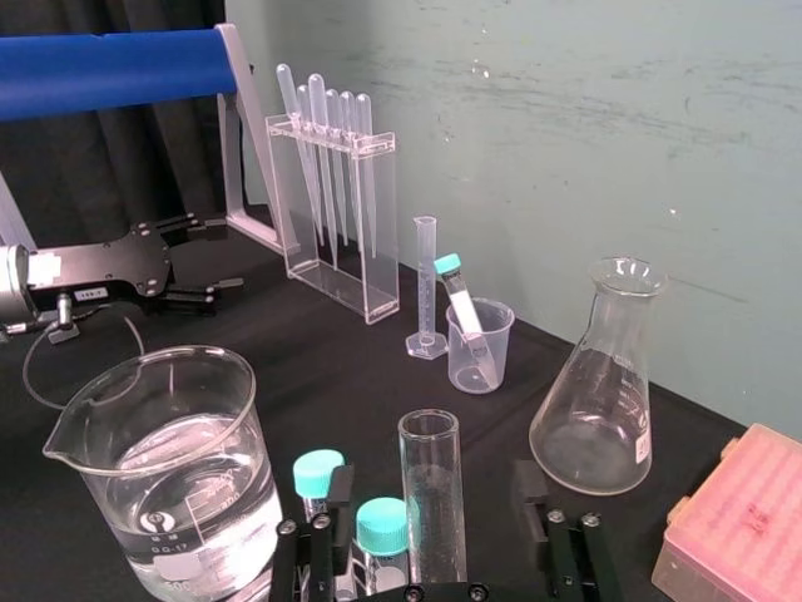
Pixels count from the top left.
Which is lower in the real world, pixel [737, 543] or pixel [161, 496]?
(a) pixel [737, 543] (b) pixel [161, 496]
a
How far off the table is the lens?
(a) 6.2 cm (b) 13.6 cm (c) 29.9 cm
c
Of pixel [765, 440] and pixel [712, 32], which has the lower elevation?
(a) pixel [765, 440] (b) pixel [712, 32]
a
